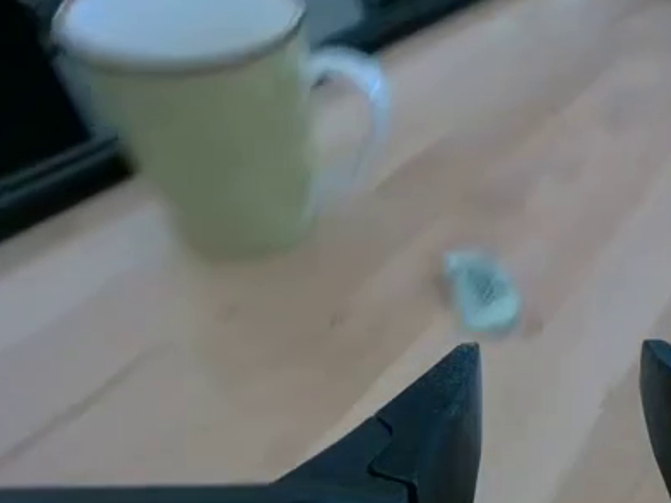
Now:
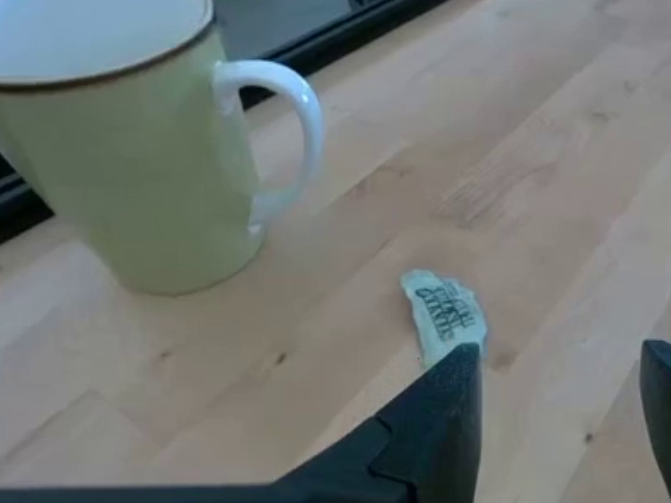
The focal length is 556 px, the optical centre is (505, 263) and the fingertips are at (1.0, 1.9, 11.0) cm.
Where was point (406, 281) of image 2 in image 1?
[446, 258]
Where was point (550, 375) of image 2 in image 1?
[571, 346]
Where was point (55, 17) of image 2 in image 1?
[165, 7]
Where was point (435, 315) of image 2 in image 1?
[473, 288]
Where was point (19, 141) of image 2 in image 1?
[130, 117]
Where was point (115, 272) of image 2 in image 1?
[187, 233]
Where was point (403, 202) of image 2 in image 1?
[440, 189]
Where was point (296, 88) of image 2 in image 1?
[368, 84]
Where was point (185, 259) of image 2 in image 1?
[253, 227]
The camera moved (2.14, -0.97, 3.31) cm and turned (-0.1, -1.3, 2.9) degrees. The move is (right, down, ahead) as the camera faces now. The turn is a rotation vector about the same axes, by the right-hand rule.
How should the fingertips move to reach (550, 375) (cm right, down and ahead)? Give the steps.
Same point in image 1: (571, 346)
Lens distortion: small
Without the rotation = (571, 346) rotated by (0.1, 1.3, -2.9) degrees = (588, 341)
Shift in x = 588 - 550 = 38 px
Pixels from centre = 588 - 505 = 83 px
Depth = (focal length · move right - pixels from centre · move ahead) / shift = (556 · 2.14 - 83 · 3.31) / 38 = (1189.84 - 274.73) / 38 = 915.11 / 38 = 24.1 cm
Right of the camera = (x - centre x) · depth / focal length = (550 - 505) · 24.1 / 556 = 2.0 cm
Down from the camera = (y - centre y) · depth / focal length = (375 - 263) · 24.1 / 556 = 4.9 cm
Offset = (right, down, depth) - fingertips = (2.0, 4.9, 24.1) - (1.0, 1.9, 11.0) = (1.0, 3.0, 13.1) cm
Between the fingers? no
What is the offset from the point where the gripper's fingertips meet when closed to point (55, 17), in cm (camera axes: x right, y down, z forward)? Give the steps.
Same point in image 1: (165, 7)
Lens distortion: small
Without the rotation = (165, 7) rotated by (0.1, 1.3, -2.9) degrees = (170, 26)
Shift in x = 170 - 55 = 115 px
Pixels from centre = 170 - 505 = -335 px
Depth = (focal length · move right - pixels from centre · move ahead) / shift = (556 · 2.14 - (-335) · 3.31) / 115 = (1189.84 - (-1108.85)) / 115 = 2298.69 / 115 = 20.0 cm
Right of the camera ≈ -16.4 cm
Down from the camera ≈ -8.9 cm
Offset = (right, down, depth) - fingertips = (-16.4, -8.9, 20.0) - (1.0, 1.9, 11.0) = (-17.4, -10.8, 9.0) cm
Between the fingers? no
